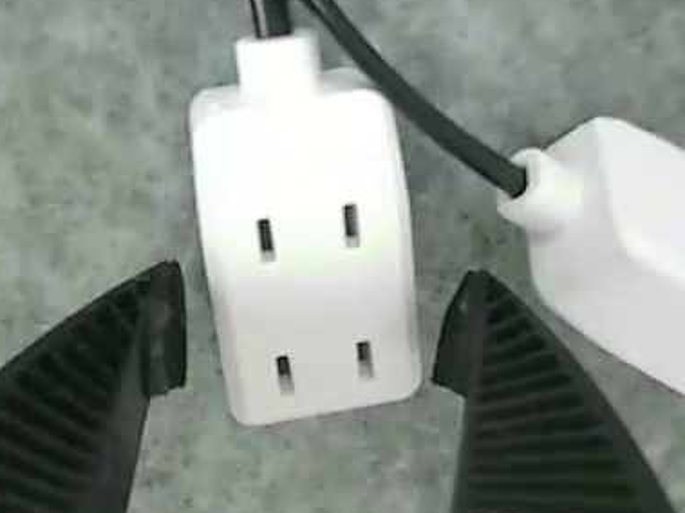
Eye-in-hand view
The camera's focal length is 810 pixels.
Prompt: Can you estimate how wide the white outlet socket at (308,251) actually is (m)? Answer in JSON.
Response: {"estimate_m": 0.030}

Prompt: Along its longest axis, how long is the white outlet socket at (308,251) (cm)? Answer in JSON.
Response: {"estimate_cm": 5.8}

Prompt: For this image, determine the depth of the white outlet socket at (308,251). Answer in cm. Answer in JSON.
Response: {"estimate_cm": 11.6}

